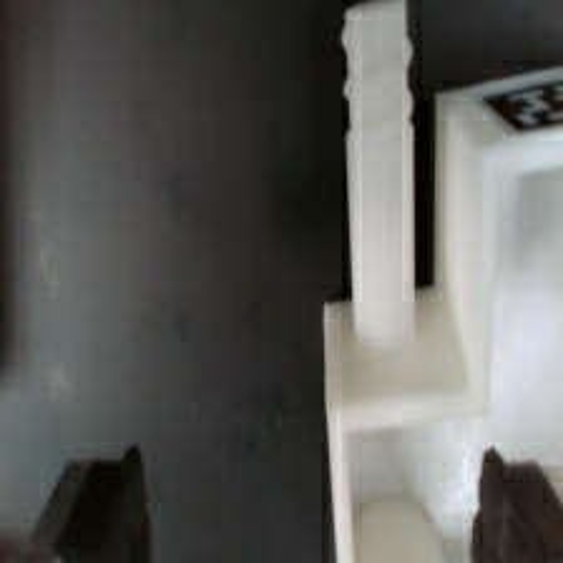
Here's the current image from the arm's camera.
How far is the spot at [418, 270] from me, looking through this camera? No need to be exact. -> ~113 mm
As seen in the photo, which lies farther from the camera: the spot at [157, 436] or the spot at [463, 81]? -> The spot at [157, 436]
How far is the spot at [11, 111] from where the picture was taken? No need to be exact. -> ~110 mm
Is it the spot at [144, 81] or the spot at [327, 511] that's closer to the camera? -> The spot at [144, 81]
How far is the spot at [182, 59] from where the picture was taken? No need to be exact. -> ~104 mm
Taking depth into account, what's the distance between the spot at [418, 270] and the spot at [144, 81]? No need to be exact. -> ~81 mm
